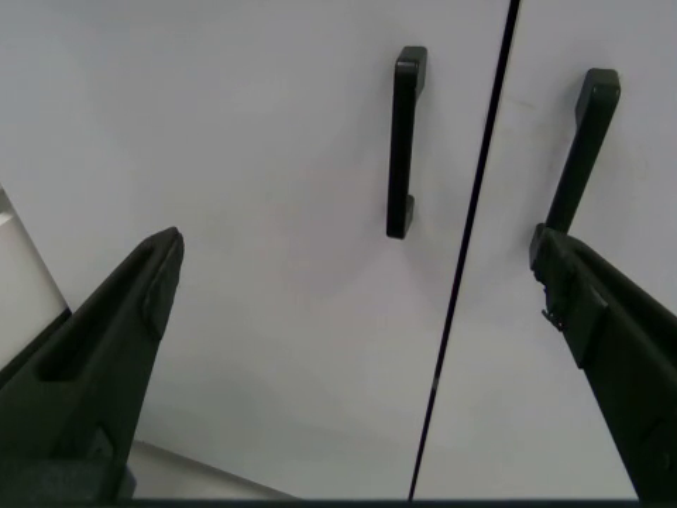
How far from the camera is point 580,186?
219mm

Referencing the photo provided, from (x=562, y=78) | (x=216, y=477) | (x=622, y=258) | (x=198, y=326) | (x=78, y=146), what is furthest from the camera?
(x=216, y=477)

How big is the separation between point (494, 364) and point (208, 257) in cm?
23.5

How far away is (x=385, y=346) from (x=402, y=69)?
225 millimetres

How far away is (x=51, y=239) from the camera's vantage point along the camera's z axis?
16.11 inches

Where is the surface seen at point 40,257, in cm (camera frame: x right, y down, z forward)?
(-31.1, 0.4, 47.0)

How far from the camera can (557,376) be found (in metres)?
0.337

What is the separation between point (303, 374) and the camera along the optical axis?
42.5cm

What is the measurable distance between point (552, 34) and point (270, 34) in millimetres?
134

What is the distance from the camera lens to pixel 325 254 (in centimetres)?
32.2

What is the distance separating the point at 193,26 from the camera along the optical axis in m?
0.242

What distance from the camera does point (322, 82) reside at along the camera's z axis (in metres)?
0.243

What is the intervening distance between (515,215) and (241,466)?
0.517 metres

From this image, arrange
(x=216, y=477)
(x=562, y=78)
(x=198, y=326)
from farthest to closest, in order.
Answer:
(x=216, y=477)
(x=198, y=326)
(x=562, y=78)

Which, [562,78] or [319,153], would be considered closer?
[562,78]

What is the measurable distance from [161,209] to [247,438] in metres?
0.330

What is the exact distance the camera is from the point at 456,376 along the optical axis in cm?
37.0

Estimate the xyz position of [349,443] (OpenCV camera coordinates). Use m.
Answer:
(0.010, 0.200, 0.483)

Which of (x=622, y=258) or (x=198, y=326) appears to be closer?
(x=622, y=258)

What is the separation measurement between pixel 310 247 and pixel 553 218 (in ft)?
0.512

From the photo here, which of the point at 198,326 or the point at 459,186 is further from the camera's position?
the point at 198,326

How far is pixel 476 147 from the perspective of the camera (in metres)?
0.246

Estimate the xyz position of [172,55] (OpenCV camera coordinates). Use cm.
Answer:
(-9.4, -11.2, 25.7)
